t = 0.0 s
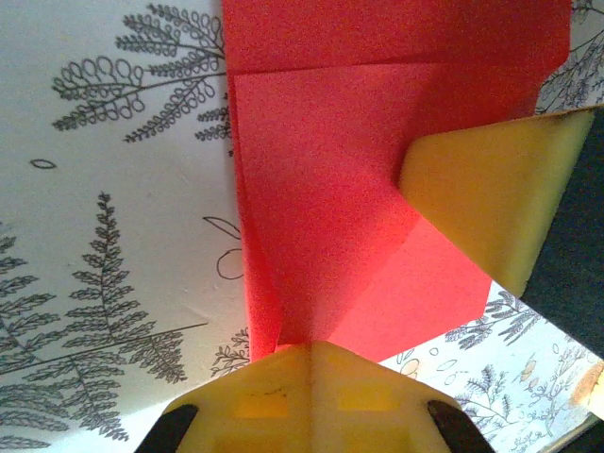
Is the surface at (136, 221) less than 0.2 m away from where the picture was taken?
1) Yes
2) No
1
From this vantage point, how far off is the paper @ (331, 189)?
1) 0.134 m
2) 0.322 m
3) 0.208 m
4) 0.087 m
4
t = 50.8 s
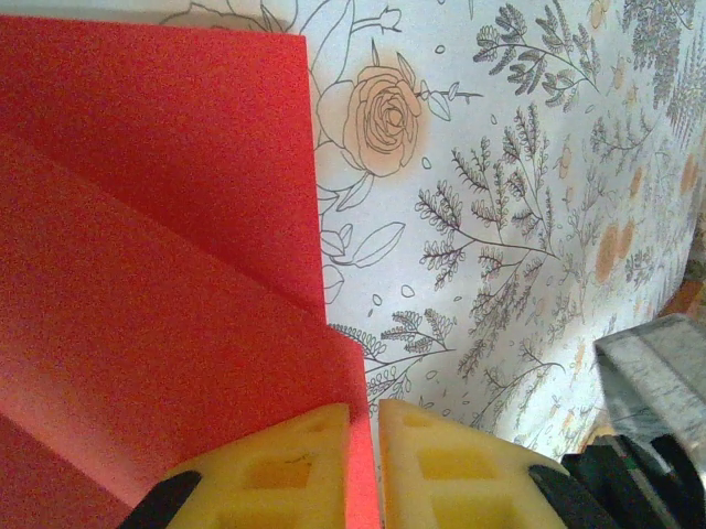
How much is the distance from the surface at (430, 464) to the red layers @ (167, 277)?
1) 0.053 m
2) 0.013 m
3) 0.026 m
1
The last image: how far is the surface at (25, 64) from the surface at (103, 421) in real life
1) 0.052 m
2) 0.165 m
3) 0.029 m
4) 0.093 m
1
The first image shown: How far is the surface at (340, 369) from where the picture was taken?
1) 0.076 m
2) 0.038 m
1
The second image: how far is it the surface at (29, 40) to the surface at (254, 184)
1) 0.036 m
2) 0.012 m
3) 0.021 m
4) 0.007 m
1
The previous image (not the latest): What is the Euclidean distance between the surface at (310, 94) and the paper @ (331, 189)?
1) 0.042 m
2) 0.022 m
2
